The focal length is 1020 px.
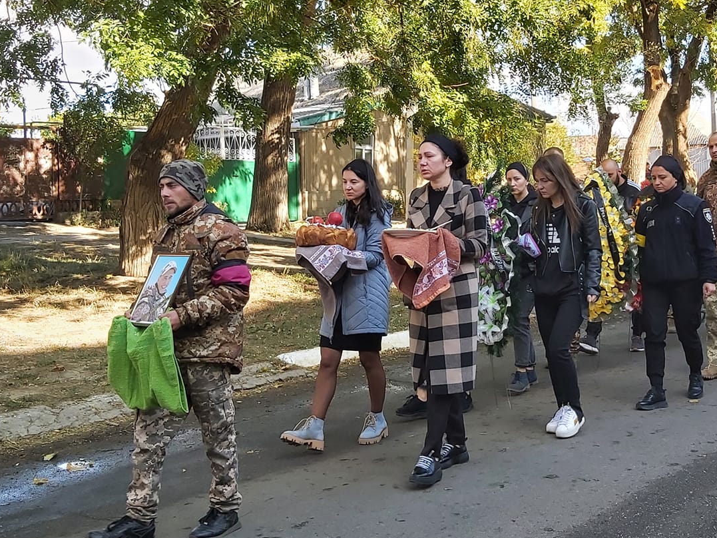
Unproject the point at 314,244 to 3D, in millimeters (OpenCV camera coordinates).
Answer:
(-262, -154, 6229)

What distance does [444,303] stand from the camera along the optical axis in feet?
19.1

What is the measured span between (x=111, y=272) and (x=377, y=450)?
851 centimetres

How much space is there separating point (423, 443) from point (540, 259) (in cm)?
140

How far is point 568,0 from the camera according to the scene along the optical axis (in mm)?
13341

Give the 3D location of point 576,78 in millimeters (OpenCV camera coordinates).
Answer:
(2780, -2427, 12780)

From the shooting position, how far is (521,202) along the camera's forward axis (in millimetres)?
8057

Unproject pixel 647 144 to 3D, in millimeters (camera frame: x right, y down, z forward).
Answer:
(5515, -2379, 19136)

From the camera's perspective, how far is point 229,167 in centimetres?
2853

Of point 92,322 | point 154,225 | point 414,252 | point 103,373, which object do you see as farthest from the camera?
point 154,225

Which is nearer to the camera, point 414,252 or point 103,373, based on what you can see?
point 414,252

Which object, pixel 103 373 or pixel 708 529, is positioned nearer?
pixel 708 529

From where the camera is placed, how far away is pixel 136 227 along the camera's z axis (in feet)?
44.2

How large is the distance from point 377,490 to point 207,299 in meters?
1.62

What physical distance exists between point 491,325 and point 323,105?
87.2ft

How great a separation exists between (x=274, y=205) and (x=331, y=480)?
657 inches

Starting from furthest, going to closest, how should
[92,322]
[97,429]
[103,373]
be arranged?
[92,322], [103,373], [97,429]

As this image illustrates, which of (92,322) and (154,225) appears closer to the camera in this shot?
(92,322)

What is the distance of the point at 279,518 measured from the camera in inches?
206

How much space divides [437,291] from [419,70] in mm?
6273

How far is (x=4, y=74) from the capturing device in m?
14.7

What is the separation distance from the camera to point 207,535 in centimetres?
493

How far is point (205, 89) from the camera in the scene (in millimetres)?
11775
